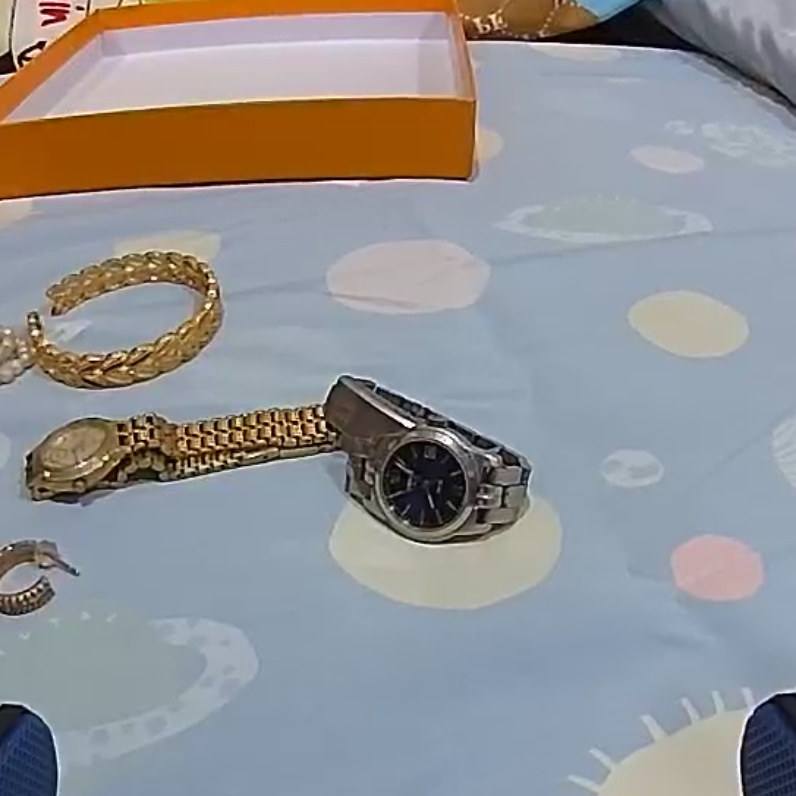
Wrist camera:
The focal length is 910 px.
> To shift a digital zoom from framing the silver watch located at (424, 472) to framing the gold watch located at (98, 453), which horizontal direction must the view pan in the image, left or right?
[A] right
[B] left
[B]
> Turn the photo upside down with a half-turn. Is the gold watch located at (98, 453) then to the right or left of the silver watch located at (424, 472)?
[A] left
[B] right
[B]
